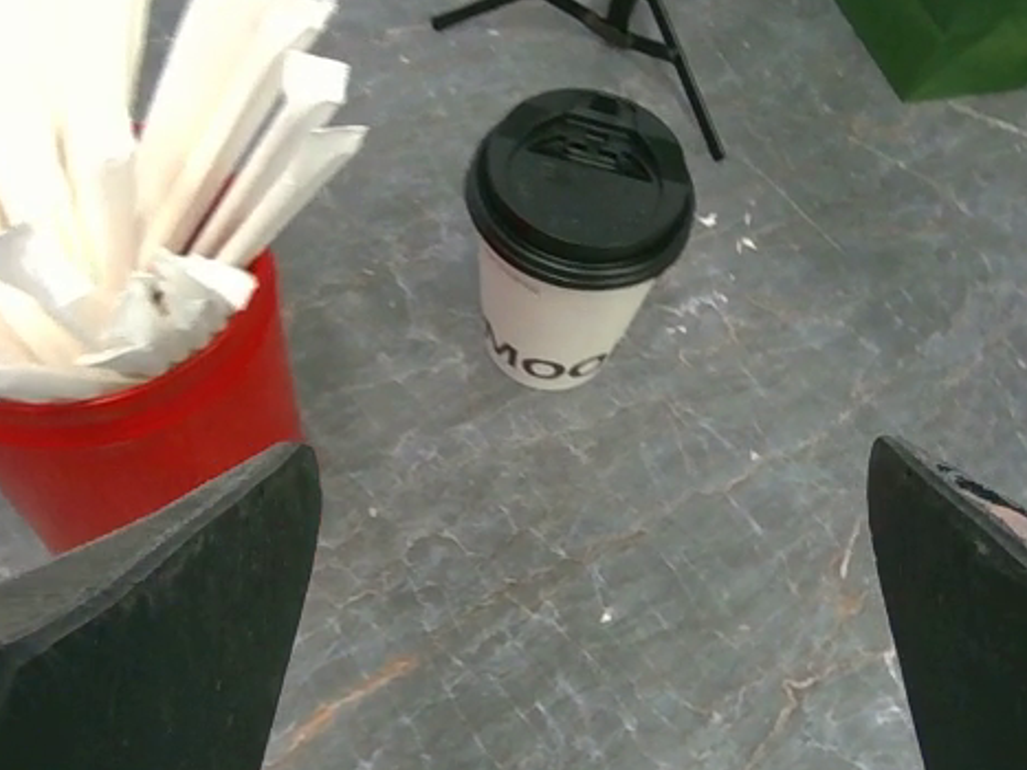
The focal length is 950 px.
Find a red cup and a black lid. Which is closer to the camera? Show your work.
Red cup: at (91, 460), depth ~ 26.8 cm
Black lid: at (577, 185), depth ~ 36.1 cm
Comparison: 26.8 < 36.1
Answer: red cup
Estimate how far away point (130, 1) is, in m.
0.258
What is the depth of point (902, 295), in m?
0.518
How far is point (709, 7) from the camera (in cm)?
62.2
